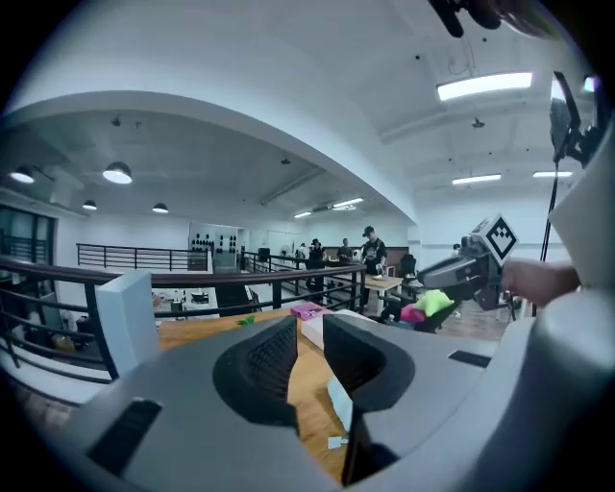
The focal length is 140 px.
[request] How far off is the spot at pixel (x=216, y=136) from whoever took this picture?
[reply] about 231 cm
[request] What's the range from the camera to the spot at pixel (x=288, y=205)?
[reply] about 593 cm
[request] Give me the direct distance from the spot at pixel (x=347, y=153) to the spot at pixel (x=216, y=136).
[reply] about 272 cm
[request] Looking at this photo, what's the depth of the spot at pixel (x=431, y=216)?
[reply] about 364 cm
